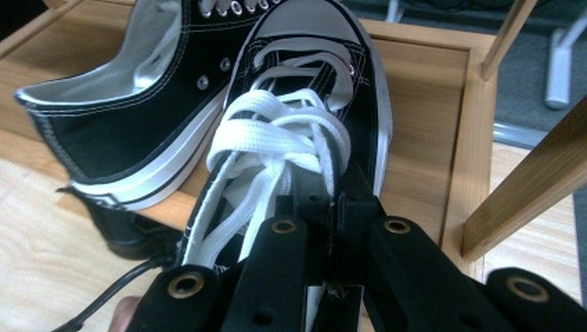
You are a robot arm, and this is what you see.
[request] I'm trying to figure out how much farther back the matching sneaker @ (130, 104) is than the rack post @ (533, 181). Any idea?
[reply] Around 48 millimeters.
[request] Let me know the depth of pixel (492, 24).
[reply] Around 1524 millimeters.
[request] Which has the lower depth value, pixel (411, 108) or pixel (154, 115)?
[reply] Pixel (154, 115).
